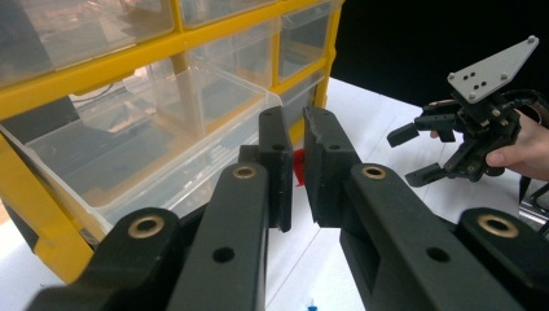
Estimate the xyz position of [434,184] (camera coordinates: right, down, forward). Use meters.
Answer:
(0.227, 0.042, 0.392)

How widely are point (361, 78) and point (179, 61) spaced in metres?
0.72

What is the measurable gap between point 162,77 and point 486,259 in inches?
8.11

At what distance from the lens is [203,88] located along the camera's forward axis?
21.1 centimetres

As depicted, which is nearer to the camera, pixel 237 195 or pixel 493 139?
pixel 237 195

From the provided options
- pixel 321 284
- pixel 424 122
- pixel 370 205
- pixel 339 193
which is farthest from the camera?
pixel 424 122

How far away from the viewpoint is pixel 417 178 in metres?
0.33

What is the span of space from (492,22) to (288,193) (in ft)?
2.41

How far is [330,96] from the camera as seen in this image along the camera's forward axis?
1.833 feet

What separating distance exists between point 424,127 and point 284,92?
0.636ft

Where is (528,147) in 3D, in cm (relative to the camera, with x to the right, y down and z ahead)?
(27.4, -0.8, 29.7)

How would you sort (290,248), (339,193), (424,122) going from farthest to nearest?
1. (424,122)
2. (290,248)
3. (339,193)

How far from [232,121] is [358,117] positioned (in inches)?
15.86

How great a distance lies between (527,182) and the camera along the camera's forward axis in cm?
41.0

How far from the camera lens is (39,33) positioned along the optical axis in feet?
0.45

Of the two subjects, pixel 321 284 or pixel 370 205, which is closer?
pixel 370 205

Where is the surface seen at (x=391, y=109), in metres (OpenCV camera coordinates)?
(0.228, -0.087, 0.537)

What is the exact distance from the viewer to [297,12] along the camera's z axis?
29.5cm

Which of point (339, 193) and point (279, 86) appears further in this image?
point (279, 86)

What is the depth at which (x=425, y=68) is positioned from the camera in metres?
0.70

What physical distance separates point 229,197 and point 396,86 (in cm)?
80.8

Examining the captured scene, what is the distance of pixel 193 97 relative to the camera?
0.710 feet

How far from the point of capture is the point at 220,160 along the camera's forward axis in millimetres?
148
